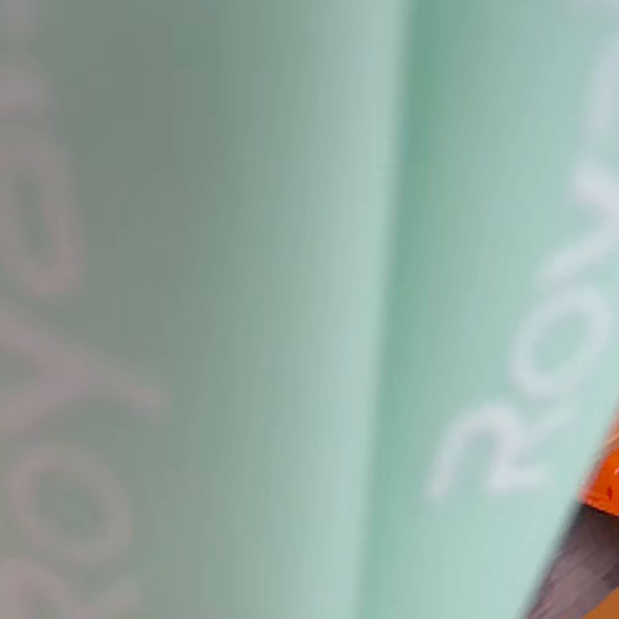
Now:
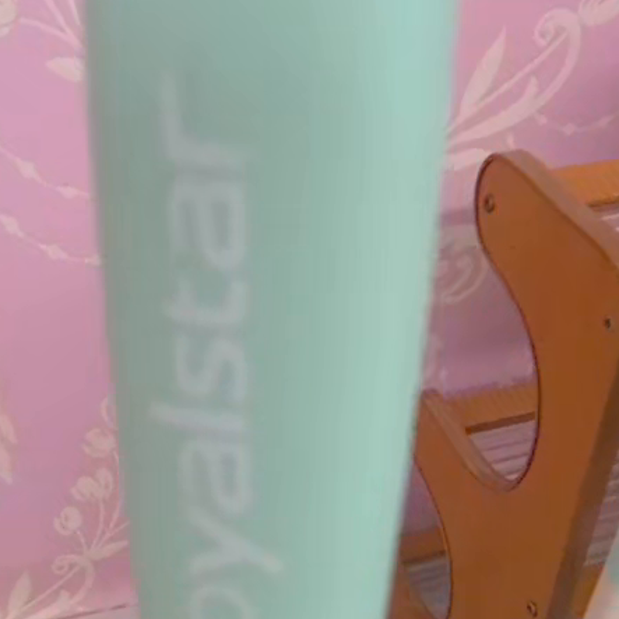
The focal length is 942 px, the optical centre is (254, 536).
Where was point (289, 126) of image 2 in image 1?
moved
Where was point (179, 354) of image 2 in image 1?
moved
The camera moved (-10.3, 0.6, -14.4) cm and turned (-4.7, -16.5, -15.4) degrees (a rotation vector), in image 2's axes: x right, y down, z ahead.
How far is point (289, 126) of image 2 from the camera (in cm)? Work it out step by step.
Same point in image 1: it moved, so can't triangulate
Depth ≈ 3.7 cm
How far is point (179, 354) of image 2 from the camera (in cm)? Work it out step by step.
Same point in image 1: it moved, so can't triangulate
Depth ≈ 4.2 cm
